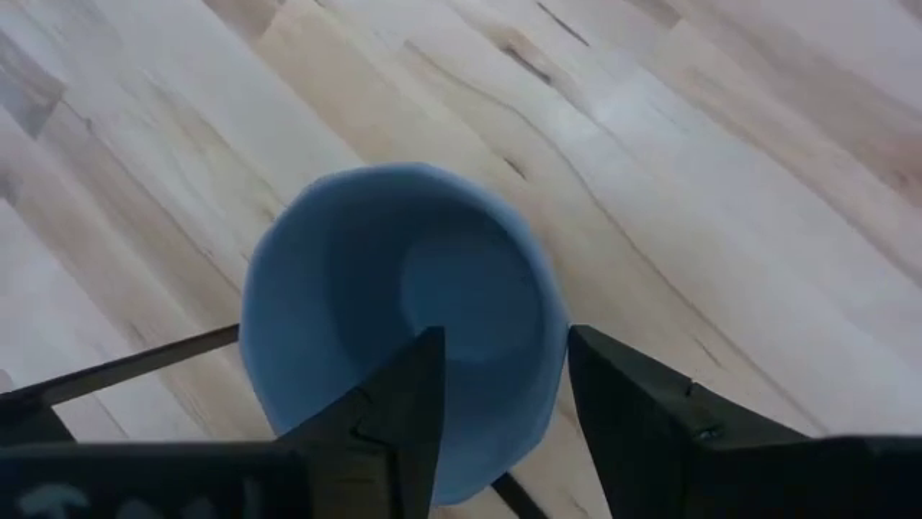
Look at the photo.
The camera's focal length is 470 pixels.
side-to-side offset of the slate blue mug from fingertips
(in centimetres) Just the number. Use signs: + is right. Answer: -3.0
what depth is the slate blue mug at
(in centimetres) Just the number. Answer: 17.5
